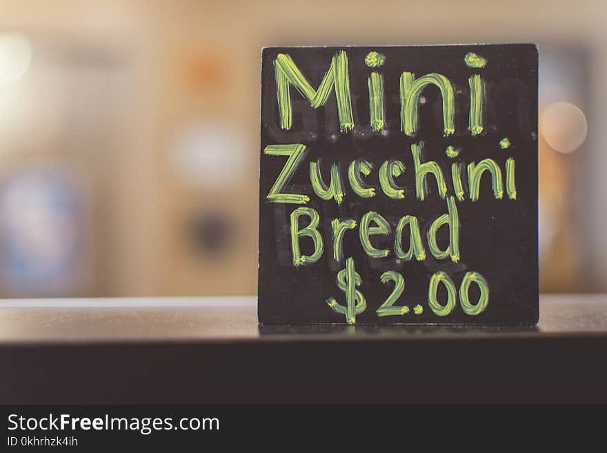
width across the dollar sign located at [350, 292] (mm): 15
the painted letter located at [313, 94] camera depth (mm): 401
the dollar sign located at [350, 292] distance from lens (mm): 392
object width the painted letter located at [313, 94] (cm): 3.4
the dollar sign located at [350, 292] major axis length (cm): 2.8
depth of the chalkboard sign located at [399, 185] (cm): 39.7
